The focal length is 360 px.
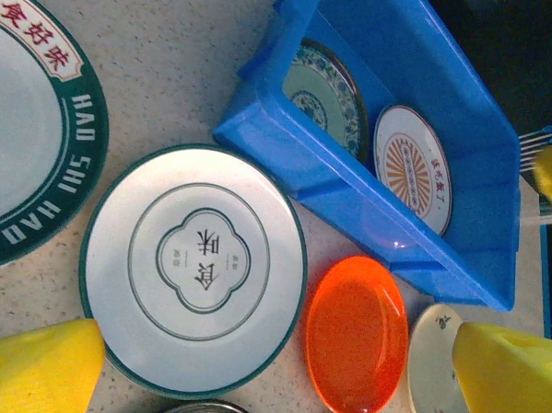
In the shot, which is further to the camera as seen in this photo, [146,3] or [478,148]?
[478,148]

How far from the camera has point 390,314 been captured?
15.29 inches

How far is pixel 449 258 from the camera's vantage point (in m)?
0.312

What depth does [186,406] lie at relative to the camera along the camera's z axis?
0.235 metres

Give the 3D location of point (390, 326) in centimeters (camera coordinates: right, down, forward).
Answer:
(12.3, 12.9, 38.7)

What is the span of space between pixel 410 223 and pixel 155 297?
0.651ft

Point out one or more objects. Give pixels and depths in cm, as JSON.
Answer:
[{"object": "blue plastic bin", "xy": [346, 173], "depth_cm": 25.2}, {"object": "grey-white plate", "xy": [193, 265], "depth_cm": 26.3}]

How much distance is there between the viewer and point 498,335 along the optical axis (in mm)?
80

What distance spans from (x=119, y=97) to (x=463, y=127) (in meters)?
0.424

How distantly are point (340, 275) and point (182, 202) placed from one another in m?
0.174

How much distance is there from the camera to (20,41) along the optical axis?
0.215m

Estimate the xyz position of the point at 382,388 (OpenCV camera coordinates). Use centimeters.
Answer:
(10.7, 18.3, 35.8)

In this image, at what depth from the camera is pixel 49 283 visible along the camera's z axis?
8.26 inches

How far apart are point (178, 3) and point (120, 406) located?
0.305 m

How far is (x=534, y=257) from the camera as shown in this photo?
728mm

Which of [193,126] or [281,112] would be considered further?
[193,126]

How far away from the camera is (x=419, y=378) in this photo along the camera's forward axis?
0.422 m

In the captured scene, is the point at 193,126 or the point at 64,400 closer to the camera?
the point at 64,400
